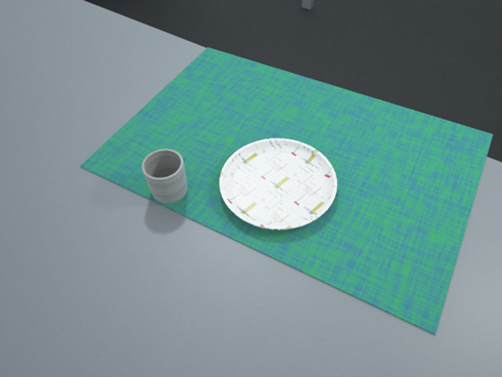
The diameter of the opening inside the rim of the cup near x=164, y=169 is 1.8 in.
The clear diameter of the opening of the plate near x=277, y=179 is 5.6 in.
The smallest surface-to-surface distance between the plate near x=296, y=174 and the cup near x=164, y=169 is 1.7 in.
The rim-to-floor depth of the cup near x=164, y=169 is 1.8 in.
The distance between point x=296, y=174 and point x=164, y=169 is 6.8 in.
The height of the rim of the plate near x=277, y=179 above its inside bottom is 0.4 in.
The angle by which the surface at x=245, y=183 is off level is 0°.
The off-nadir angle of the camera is 39°.
